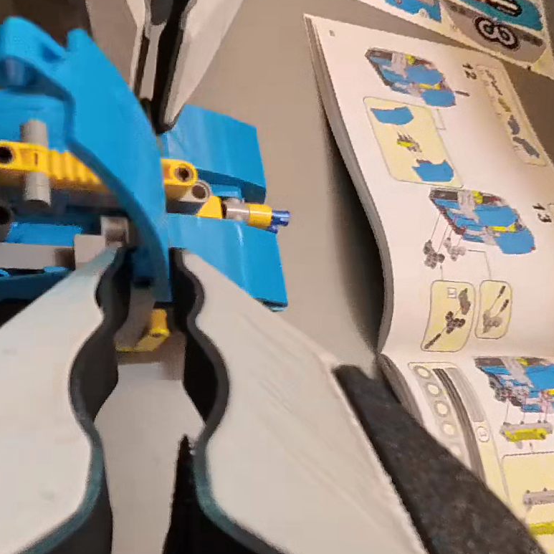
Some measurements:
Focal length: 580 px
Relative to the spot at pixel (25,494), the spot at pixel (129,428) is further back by 12 cm.
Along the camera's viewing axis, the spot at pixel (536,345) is 29 cm out.
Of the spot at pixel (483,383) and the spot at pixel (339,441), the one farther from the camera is the spot at pixel (483,383).
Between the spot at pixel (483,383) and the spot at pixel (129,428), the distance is 15 cm.
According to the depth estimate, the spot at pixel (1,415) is 8 cm from the camera.
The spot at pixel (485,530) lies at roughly 7 cm from the camera.
